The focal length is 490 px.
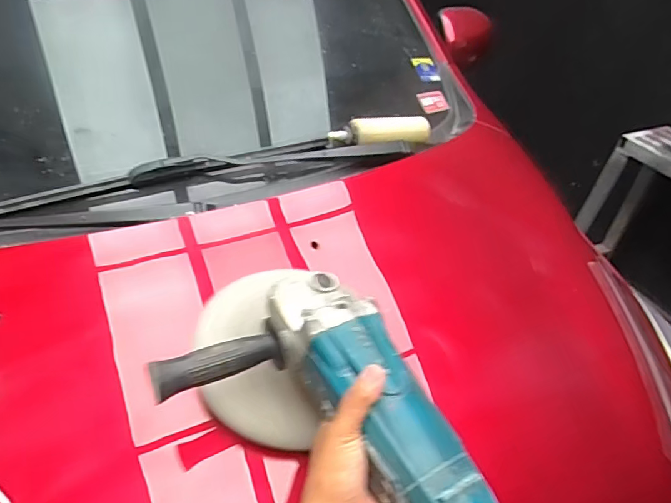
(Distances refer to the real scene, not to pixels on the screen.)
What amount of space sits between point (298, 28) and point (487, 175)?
1584 mm

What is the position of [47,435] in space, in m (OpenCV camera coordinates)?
(-0.950, 0.609, 1.597)

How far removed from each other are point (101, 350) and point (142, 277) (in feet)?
1.15

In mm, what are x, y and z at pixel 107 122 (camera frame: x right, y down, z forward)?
(-882, -502, 1870)

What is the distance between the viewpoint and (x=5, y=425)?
1551mm

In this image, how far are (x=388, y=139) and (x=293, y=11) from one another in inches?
60.22

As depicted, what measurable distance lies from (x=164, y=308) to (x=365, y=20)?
1418 millimetres

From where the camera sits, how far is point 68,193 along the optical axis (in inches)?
28.44

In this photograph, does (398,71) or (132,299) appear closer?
(398,71)

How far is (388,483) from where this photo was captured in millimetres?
386

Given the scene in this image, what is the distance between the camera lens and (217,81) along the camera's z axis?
2.06 m

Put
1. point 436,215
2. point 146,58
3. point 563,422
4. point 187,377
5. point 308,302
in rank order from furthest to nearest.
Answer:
1. point 146,58
2. point 436,215
3. point 563,422
4. point 308,302
5. point 187,377

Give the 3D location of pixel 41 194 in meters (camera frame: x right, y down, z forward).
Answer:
(-0.433, -0.085, 0.710)

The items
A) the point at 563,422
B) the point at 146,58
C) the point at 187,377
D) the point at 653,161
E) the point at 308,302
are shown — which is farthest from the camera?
the point at 146,58

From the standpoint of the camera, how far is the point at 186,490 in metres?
1.40

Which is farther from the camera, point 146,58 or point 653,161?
point 146,58

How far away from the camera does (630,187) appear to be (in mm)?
2026

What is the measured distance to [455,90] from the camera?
1092 millimetres

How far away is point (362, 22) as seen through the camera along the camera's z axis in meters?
1.05

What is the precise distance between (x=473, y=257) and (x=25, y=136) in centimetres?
73.1

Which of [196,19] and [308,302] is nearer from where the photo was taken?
[308,302]

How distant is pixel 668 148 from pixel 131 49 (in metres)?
2.08

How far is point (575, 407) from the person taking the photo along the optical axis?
0.67 metres
